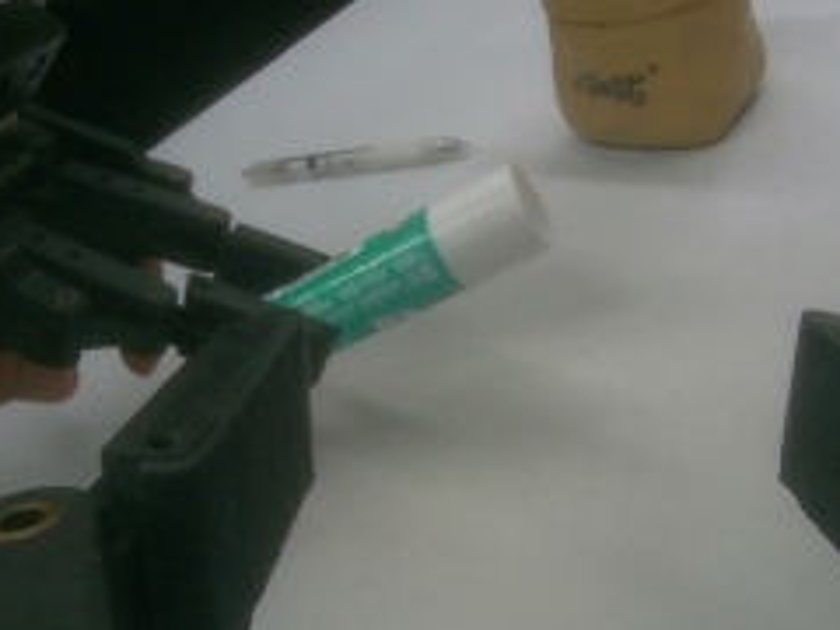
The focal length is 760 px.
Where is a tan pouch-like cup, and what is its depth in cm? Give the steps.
Position in the image: (656, 40)
Opposite edges: (552, 40), (749, 10)
Apparent size = √((749 - 552)² + (40 - 10)²) = 199 px
Actual size ≈ 7.4 cm
Depth = focal length × actual size / apparent size = 760 × 7.4 / 199 = 28.3 cm
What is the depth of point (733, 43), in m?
0.28
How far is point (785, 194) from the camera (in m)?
0.27
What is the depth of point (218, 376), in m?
0.08
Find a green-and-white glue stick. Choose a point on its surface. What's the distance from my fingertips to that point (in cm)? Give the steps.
Where the fingertips would meet: pixel (538, 349), depth ≈ 11.2 cm
Green-and-white glue stick: pixel (481, 229), depth ≈ 20.0 cm
Forward = object depth - fingertip depth = 20.0 - 11.2 = 8.8 cm
Right of the fingertips ≈ -0.8 cm
Down from the fingertips ≈ -2.6 cm
Straight-line distance = √(forward² + right² + down²) = √(8.8² + (-0.8)² + (-2.6)²) = 9.2 cm
